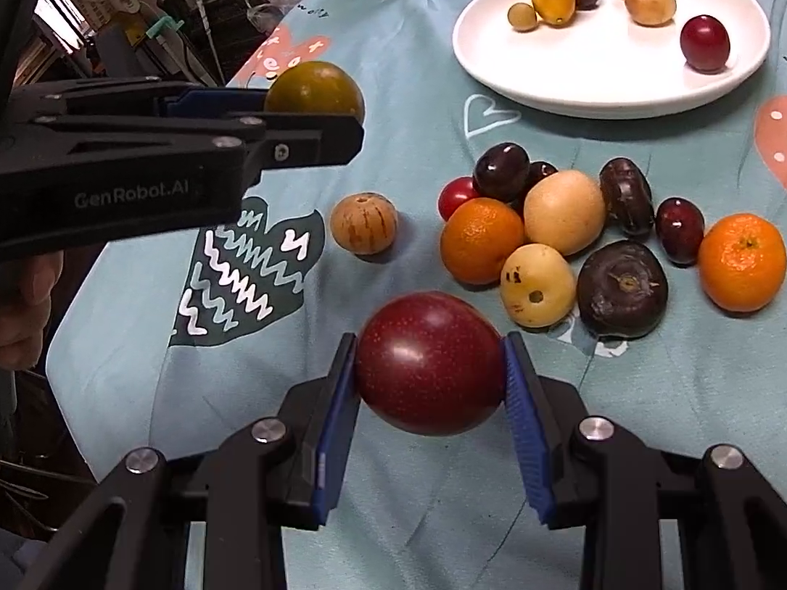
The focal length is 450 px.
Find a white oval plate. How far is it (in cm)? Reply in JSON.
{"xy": [595, 68], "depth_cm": 30.0}
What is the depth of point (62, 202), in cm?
6.5
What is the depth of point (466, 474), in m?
0.18
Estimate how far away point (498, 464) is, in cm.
18.0
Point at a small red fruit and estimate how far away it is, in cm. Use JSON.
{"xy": [458, 189], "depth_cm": 25.2}
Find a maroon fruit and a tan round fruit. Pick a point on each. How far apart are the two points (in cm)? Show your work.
Maroon fruit: at (430, 359), depth ≈ 9.5 cm
Tan round fruit: at (563, 206), depth ≈ 20.9 cm
Difference in the image plane ≈ 7.5 cm
Depth difference = 20.9 − 9.5 = 11.4 cm
Total distance = √(difference in the image plane² + depth difference²) = √(7.5² + 11.4²) = 13.6 cm
